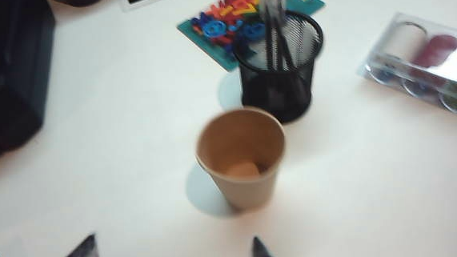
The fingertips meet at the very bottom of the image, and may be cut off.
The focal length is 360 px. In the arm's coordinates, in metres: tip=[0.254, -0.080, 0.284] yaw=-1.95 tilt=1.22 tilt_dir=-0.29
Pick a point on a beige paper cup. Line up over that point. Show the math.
Beige paper cup: at (241, 156)
Going straight down, the gripper lands: below the image
Offset right in the image ≈ -0.006 m
Offset up in the image ≈ 0.171 m
Image right, in the arm's axes = (cos(yaw), sin(yaw)) = (cos(-1.95), sin(-1.95)) = (-0.370, -0.929)
Image up, in the arm's axes = (-sin(yaw), cos(yaw)) = (0.929, -0.370)
Move = offset right × image right + offset up × image up = -0.006 × (-0.370, -0.929) + 0.171 × (0.929, -0.370) = (0.161, -0.058) m
Target = tip + move = (0.254, -0.080) + (0.161, -0.058) = (0.415, -0.138) m
Length of the move = √(0.161² + (-0.058)²) = 0.171 m
Lined up already (within 0.02 m)? 0.171 ≥ 0.02, so no
